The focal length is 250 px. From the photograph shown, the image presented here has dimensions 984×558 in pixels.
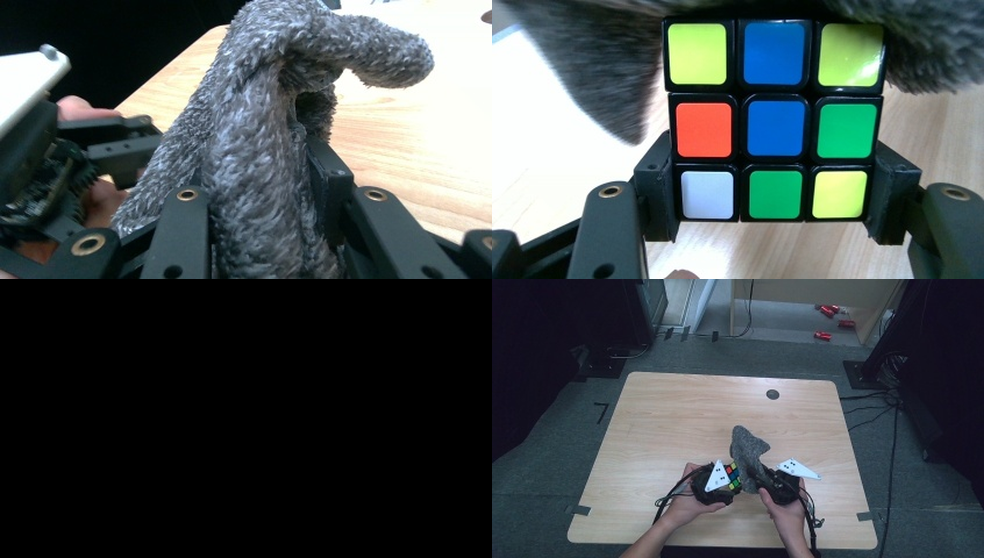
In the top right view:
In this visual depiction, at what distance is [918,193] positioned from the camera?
74mm

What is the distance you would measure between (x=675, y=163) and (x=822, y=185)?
0.153 ft

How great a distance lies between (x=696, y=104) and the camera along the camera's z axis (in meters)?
0.073

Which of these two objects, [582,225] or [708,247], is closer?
[582,225]

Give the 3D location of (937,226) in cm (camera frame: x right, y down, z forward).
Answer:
(4.7, 2.0, 5.8)

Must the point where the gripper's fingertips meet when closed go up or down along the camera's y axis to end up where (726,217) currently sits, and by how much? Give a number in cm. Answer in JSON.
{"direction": "down", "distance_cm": 2.0}

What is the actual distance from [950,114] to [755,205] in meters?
0.177

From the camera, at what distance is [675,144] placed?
78mm

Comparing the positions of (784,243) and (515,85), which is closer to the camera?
(784,243)

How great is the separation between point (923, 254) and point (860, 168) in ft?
0.088

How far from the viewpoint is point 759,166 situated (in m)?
0.078

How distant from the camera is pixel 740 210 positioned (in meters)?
0.083

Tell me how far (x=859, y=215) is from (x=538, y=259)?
0.092 metres

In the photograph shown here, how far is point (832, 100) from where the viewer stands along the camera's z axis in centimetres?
7.2

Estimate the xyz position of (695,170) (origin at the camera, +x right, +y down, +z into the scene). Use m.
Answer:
(-0.013, 0.010, 0.080)

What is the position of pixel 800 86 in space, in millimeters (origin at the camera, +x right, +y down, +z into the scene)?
(18, -15, 71)

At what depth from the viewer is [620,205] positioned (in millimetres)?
64

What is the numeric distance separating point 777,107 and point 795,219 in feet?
0.123

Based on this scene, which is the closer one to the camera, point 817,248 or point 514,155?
point 817,248

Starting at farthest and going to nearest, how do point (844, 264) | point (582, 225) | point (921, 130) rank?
point (921, 130) → point (844, 264) → point (582, 225)

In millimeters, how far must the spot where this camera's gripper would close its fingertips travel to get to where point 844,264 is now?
75

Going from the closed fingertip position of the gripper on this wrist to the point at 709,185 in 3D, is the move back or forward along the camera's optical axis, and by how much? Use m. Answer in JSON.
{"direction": "back", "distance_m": 0.032}

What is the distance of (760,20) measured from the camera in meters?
0.066

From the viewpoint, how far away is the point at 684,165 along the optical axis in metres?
0.079

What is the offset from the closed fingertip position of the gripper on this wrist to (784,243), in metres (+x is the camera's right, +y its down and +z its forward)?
(0.015, 0.051, 0.026)

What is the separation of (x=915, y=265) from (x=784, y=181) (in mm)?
42

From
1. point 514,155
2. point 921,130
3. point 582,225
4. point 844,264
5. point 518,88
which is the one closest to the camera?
point 582,225
